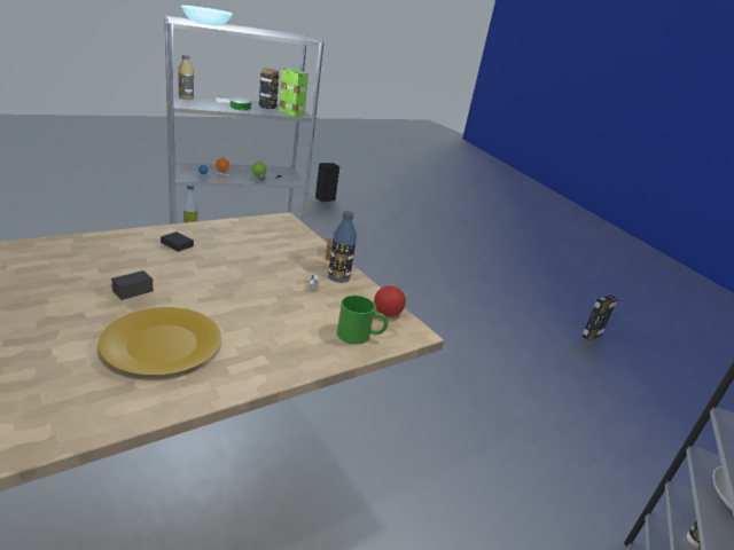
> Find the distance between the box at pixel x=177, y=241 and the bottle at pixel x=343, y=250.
0.48m.
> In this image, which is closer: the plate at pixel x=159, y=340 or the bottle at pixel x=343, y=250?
The plate.
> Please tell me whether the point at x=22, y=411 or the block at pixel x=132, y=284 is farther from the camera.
The block at pixel x=132, y=284.
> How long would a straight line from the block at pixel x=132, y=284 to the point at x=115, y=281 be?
0.04m.
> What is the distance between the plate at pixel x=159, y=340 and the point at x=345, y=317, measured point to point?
0.40m.
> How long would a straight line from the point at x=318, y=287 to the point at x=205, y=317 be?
0.34m.
